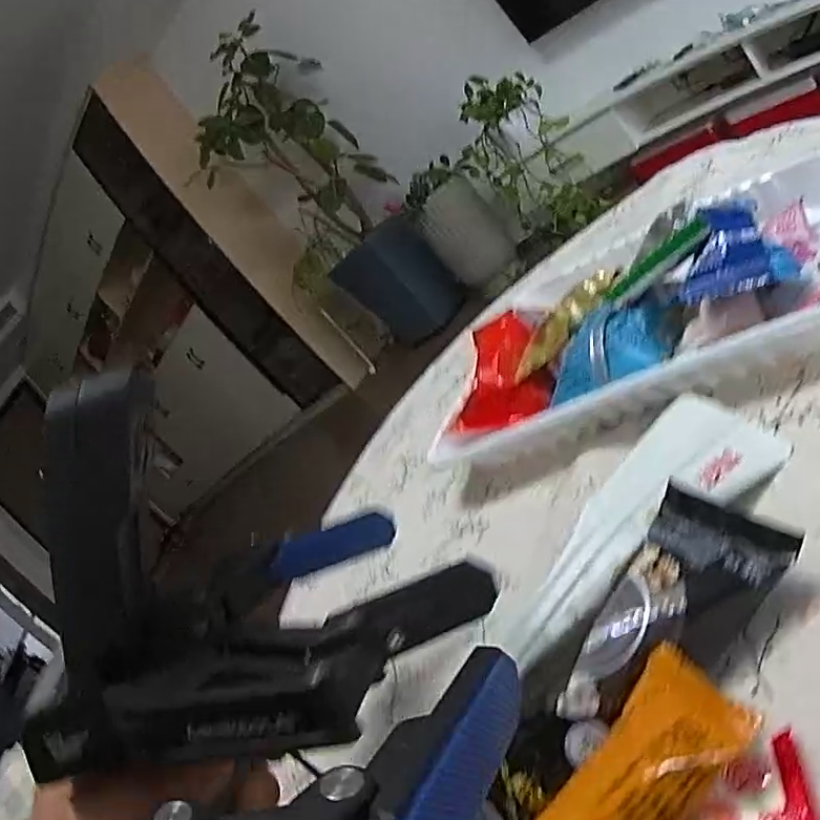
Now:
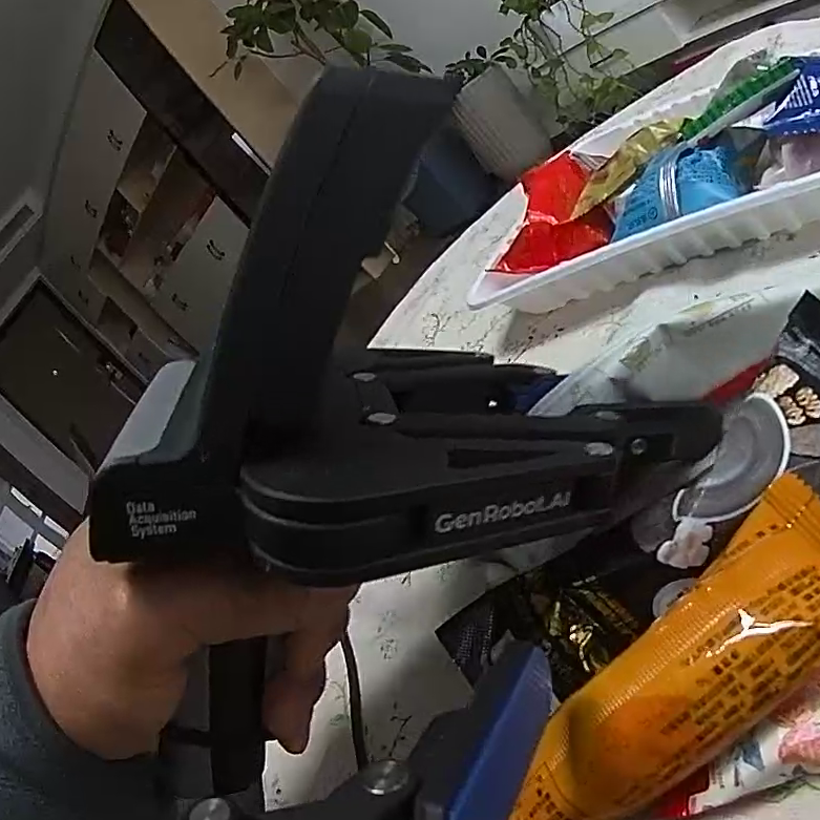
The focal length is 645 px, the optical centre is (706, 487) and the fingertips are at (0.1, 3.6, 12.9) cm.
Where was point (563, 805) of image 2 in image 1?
out of view
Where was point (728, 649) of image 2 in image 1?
[630, 786]
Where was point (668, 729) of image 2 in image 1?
out of view
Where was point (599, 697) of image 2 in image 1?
out of view
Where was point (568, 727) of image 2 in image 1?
out of view
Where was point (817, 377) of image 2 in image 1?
[675, 547]
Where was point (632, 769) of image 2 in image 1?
out of view
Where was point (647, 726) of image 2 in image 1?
out of view
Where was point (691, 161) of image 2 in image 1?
[617, 325]
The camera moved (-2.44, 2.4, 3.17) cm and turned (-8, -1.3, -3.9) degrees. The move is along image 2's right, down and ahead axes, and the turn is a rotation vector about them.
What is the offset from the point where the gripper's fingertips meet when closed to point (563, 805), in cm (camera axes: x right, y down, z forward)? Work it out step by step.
Match in image 1: out of view, so can't triangulate
Depth by eye ~ 12.6 cm
Right of the camera ~ -3.1 cm
Down from the camera ~ 6.9 cm
Offset = (right, down, depth) - fingertips = (-3.1, 6.9, 12.6) - (0.1, 3.6, 12.9) = (-3.2, 3.3, -0.3) cm
Would closing now pinch that exact spot? no
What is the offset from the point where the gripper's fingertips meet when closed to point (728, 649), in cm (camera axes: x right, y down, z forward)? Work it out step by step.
Match in image 1: (630, 786)
Lens distortion: too large to triangulate
Depth by eye ~ 12.7 cm
Right of the camera = (x - centre x) * depth / focal length = (728 - 706) * 12.7 / 645 = 0.4 cm
Down from the camera = (y - centre y) * depth / focal length = (649 - 487) * 12.7 / 645 = 3.2 cm
Offset = (right, down, depth) - fingertips = (0.4, 3.2, 12.7) - (0.1, 3.6, 12.9) = (0.3, -0.4, -0.2) cm
Would closing now pinch that exact spot? yes
